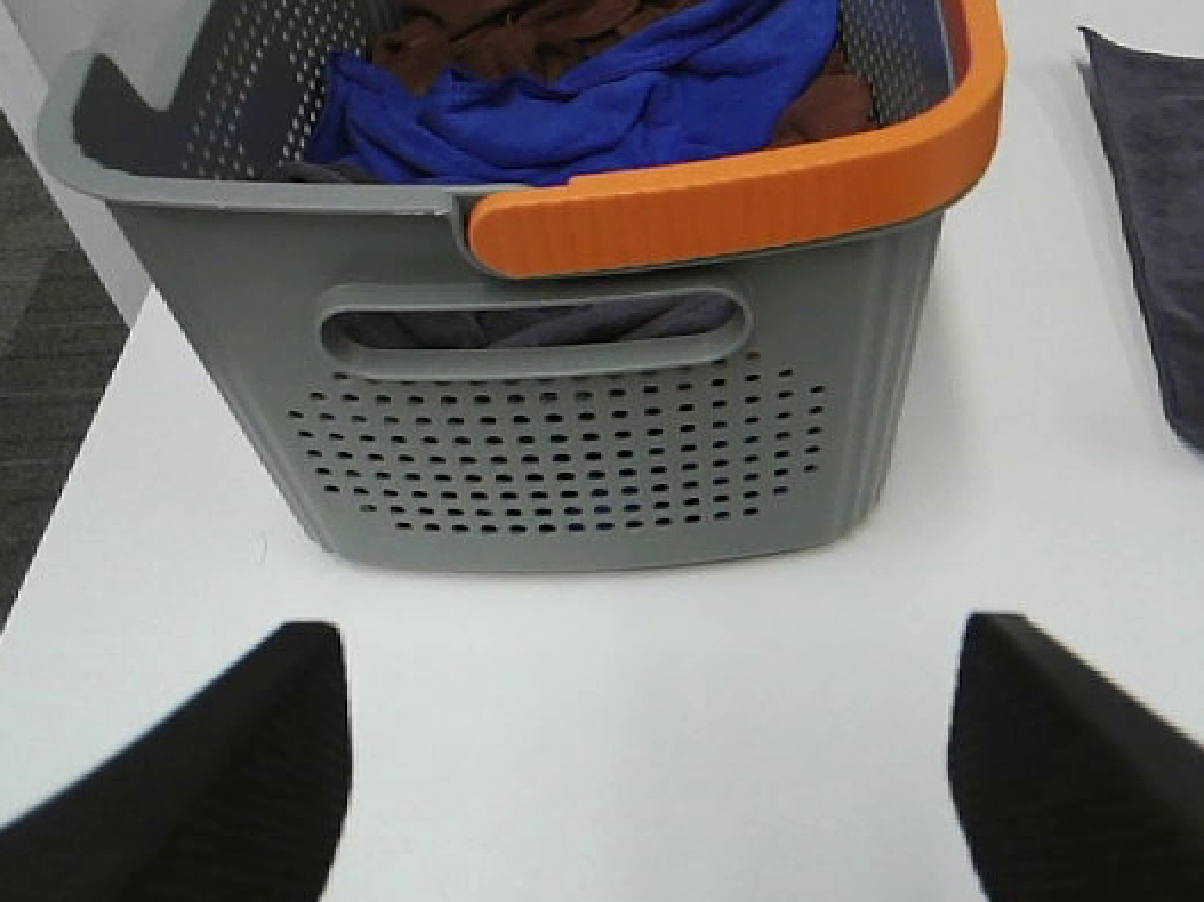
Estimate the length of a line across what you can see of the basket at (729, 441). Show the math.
True span ≈ 21.8 cm
Opposite edges: (129, 237), (935, 237)
Span in the image = 935 - 129 = 806 px
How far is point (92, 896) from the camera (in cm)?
6.9
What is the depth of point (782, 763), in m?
0.372
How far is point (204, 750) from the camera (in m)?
0.089
